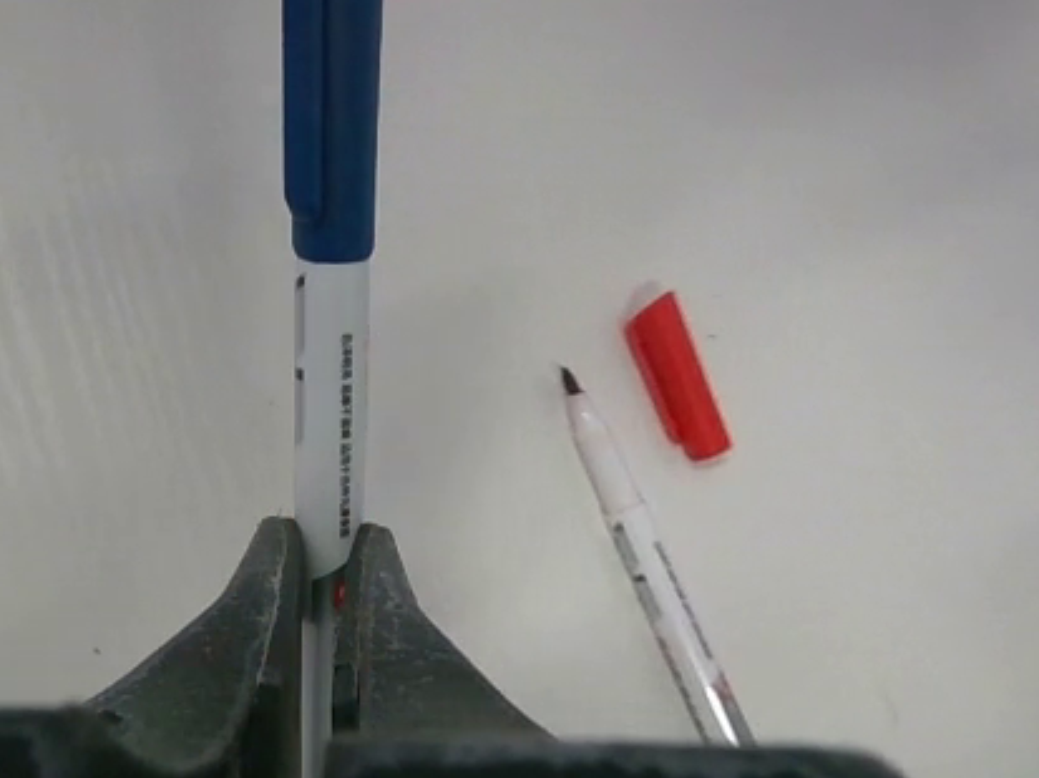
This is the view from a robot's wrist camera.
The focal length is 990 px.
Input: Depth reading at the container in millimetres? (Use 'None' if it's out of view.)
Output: None
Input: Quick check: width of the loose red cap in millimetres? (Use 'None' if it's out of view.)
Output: About 15 mm
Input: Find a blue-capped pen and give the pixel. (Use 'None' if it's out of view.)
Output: [333, 326]
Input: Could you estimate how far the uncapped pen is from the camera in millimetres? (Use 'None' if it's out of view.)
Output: About 235 mm
